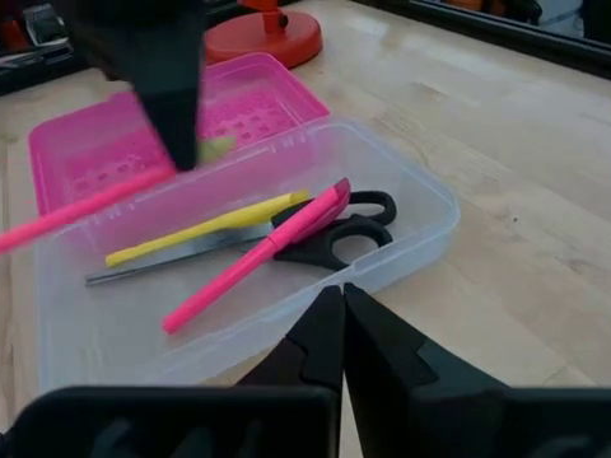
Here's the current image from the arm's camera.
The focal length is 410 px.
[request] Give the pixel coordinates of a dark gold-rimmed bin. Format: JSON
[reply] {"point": null}
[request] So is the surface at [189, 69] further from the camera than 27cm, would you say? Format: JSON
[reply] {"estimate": false}
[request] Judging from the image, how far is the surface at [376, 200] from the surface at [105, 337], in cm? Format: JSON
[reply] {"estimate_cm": 18}
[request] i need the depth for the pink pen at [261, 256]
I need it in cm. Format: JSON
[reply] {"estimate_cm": 23}
